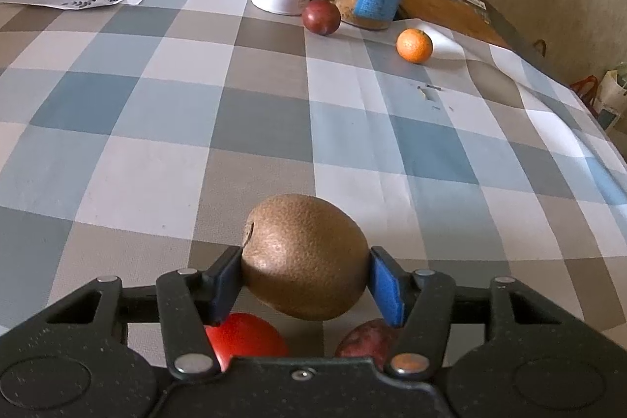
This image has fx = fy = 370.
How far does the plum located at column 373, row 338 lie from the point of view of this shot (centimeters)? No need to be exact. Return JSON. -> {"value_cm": 12}
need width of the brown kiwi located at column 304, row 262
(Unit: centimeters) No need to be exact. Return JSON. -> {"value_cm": 5}
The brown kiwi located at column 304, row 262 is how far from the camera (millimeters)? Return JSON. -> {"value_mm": 123}
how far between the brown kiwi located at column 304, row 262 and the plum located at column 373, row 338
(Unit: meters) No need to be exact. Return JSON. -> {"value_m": 0.04}
